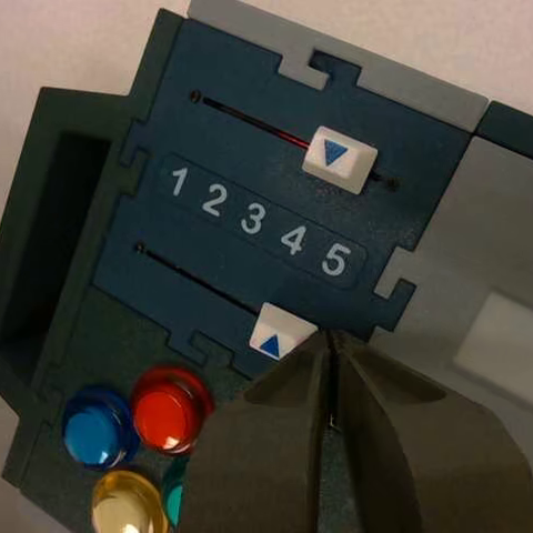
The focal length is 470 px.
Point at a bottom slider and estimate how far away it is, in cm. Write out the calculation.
Pixel: (283, 330)
Endpoints: (271, 356), (291, 314)
Apparent size = √((291 − 271)² + (356 − 314)²) = 47 px
True size ≈ 1.5 cm
Distance from the camera = focal length × true size / apparent size = 470 × 1.5 / 47 = 15.0 cm
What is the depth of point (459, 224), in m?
0.138
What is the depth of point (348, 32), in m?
0.225
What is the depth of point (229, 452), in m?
0.072
